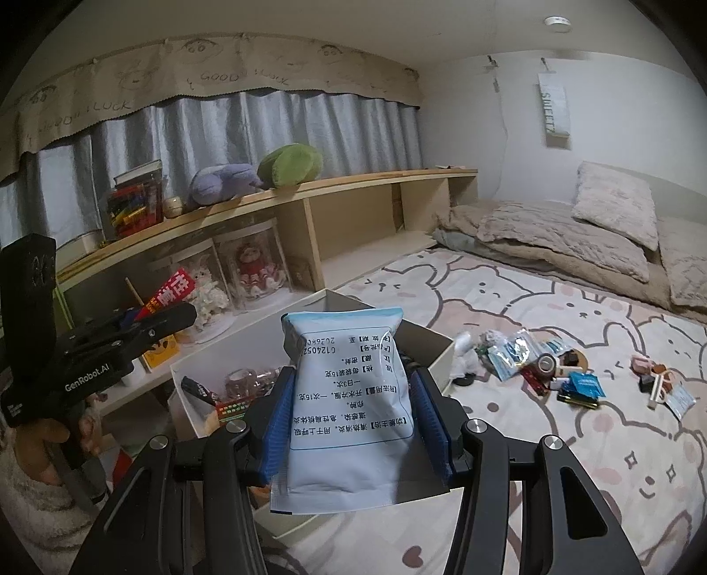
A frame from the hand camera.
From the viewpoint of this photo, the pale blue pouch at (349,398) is 0.10 m away.
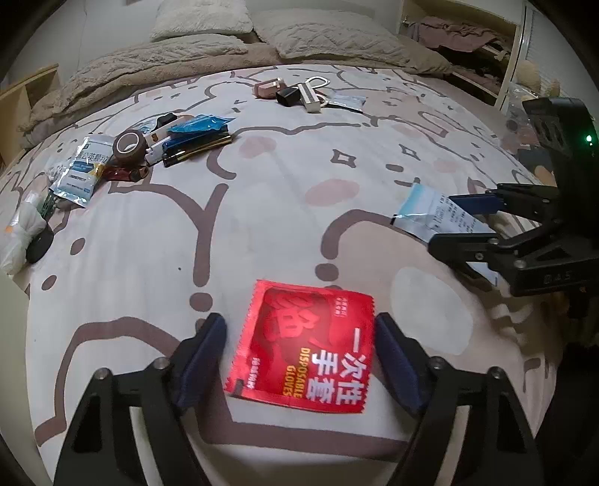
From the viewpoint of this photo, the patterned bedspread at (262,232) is 0.15 m away.
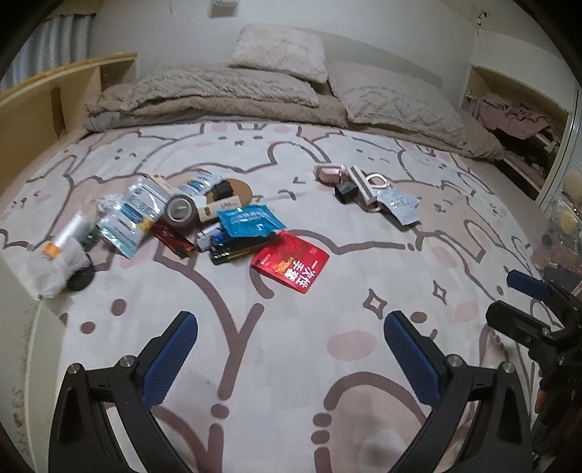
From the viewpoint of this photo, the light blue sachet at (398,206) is 0.31 m away.
